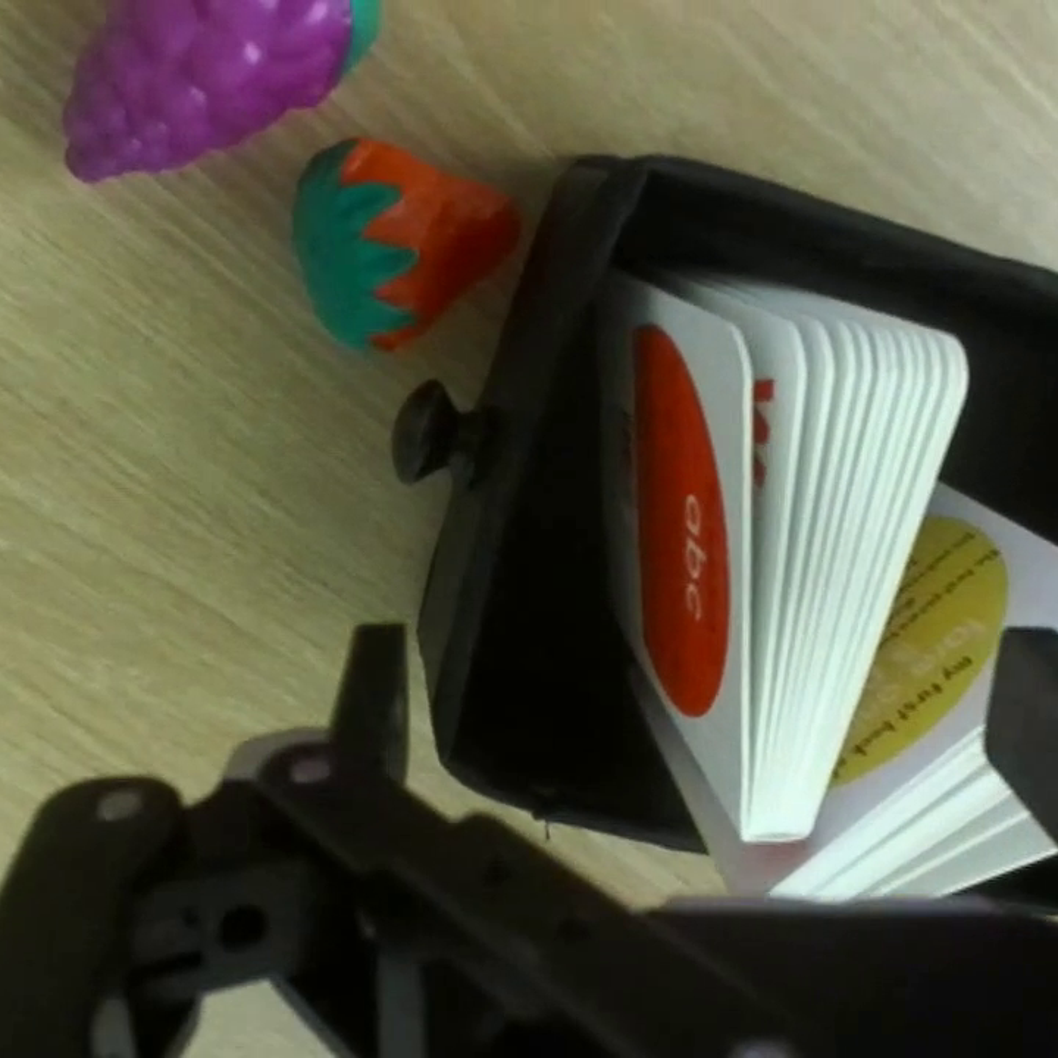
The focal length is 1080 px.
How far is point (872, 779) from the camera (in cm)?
19.9
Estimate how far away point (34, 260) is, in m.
0.256
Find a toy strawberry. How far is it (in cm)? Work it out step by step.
Pixel: (438, 243)
Opposite edges: (349, 346), (428, 164)
Apparent size = √((428 − 349)² + (346 − 164)²) = 198 px
True size ≈ 4.2 cm
Depth = focal length × true size / apparent size = 1080 × 4.2 / 198 = 22.9 cm
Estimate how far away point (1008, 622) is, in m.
0.203
